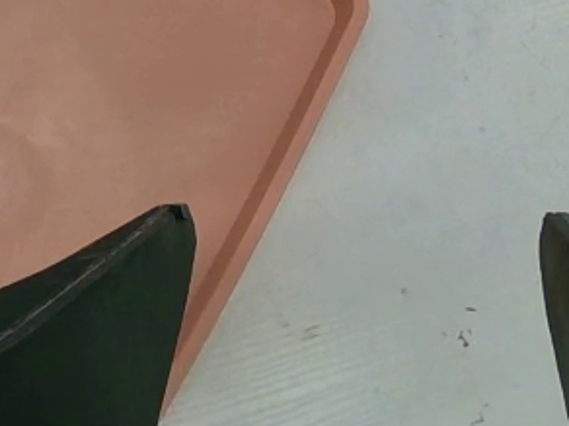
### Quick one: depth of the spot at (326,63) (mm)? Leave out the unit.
367

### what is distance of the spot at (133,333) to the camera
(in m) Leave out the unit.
0.125

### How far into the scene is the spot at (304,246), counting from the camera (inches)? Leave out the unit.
15.4

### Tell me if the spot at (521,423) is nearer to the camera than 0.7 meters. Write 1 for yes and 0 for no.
1

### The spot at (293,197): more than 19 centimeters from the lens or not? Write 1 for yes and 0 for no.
1

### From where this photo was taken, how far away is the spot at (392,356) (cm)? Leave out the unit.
39.9

